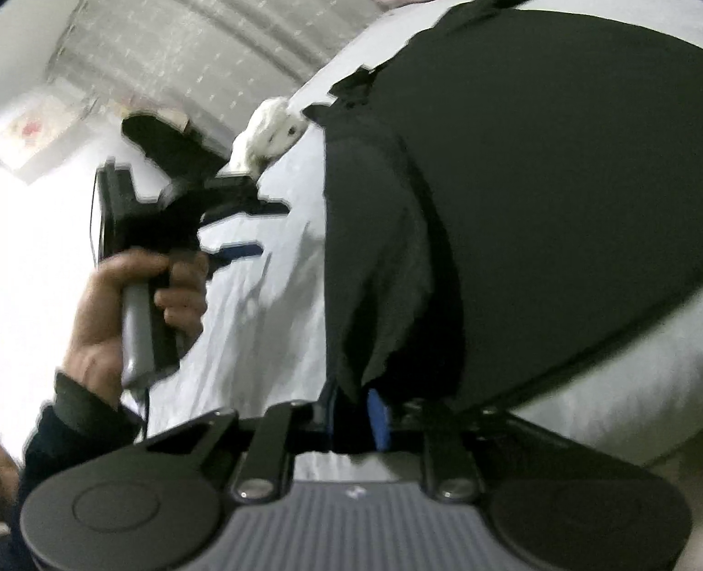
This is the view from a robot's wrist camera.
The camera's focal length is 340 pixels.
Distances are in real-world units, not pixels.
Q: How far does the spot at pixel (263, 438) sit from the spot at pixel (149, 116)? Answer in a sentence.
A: The distance is about 10.2 feet.
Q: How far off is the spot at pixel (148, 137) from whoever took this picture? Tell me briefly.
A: Somewhere near 7.3 feet.
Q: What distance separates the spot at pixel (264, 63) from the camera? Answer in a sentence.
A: The depth is 7.1 feet.
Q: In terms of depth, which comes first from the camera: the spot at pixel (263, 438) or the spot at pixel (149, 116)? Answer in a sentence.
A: The spot at pixel (263, 438) sits closer.
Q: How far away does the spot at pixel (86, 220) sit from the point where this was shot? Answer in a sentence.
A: It's about 5.8 feet away.
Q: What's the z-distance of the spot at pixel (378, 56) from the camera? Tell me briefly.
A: Close to 2.0 feet.
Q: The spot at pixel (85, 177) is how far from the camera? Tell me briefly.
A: Roughly 6.2 feet.
